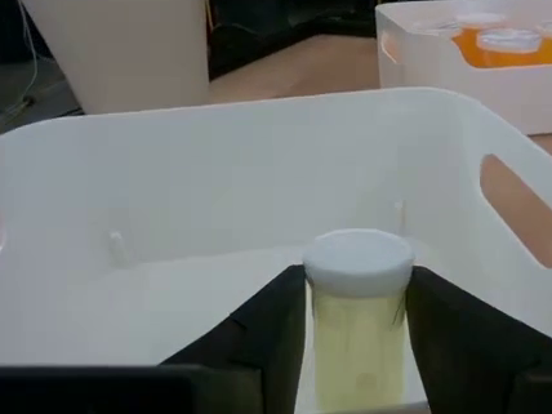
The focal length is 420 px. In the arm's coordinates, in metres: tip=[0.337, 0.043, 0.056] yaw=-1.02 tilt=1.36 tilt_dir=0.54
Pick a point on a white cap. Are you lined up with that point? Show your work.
White cap: at (359, 259)
Where the gripper would land if it went straight down: (357, 290)
Gap right in the image ≈ -0.001 m
Gap up in the image ≈ -0.008 m, after correcting for the viewing angle (in raw pixels, the point is above the landing spot)
Image right, in the arm's axes = (cos(yaw), sin(yaw)) = (cos(-1.02), sin(-1.02)) = (0.523, -0.852)
Image up, in the arm's axes = (-sin(yaw), cos(yaw)) = (0.852, 0.523)
Move = gap right × image right + gap up × image up = -0.001 × (0.523, -0.852) + (-0.008) × (0.852, 0.523) = (-0.007, -0.003) m
Target = tip + move = (0.337, 0.043) + (-0.007, -0.003) = (0.330, 0.040) m
Distance to move = √((-0.007)² + (-0.003)²) = 0.008 m
Lined up (within 0.02 m)? 0.008 < 0.02, so yes
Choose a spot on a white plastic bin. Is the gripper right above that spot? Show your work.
White plastic bin: at (548, 97)
Where the gripper would land if it went straight down: (357, 290)
Gap right in the image ≈ 0.162 m
Gap up in the image ≈ 0.226 m
Image right, in the arm's axes = (cos(yaw), sin(yaw)) = (cos(-1.02), sin(-1.02)) = (0.523, -0.852)
Image up, in the arm's axes = (-sin(yaw), cos(yaw)) = (0.852, 0.523)
Move = gap right × image right + gap up × image up = 0.162 × (0.523, -0.852) + 0.226 × (0.852, 0.523) = (0.277, -0.020) m
Target = tip + move = (0.337, 0.043) + (0.277, -0.020) = (0.614, 0.023) m
Distance to move = √(0.277² + (-0.020)²) = 0.278 m
Lined up (within 0.02 m)? 0.278 ≥ 0.02, so no
